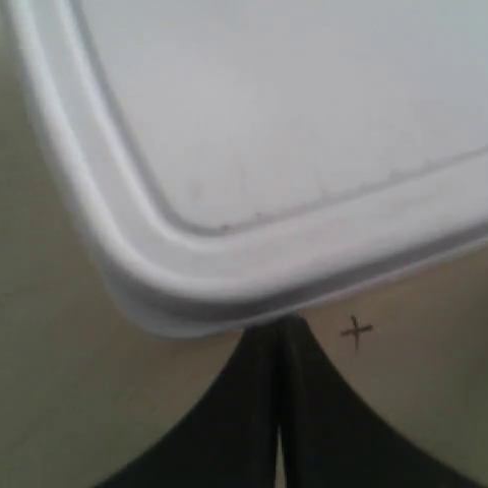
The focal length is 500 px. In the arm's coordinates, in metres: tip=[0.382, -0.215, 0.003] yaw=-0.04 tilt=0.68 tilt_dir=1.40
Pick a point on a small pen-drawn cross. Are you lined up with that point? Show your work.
Small pen-drawn cross: at (357, 329)
Going straight down, the gripper lands at: (268, 359)
Error right in the image ≈ 0.027 m
Error up in the image ≈ 0.009 m
Image right, in the arm's axes = (cos(yaw), sin(yaw)) = (cos(-0.04), sin(-0.04)) = (0.999, -0.040)
Image up, in the arm's axes = (-sin(yaw), cos(yaw)) = (0.040, 0.999)
Move = error right × image right + error up × image up = 0.027 × (0.999, -0.040) + 0.009 × (0.040, 0.999) = (0.027, 0.008) m
Goal = tip + move = (0.382, -0.215) + (0.027, 0.008) = (0.409, -0.207) m
Distance to move = √(0.027² + 0.008²) = 0.028 m
Lined up (within 0.02 m)? 0.028 ≥ 0.02, so no
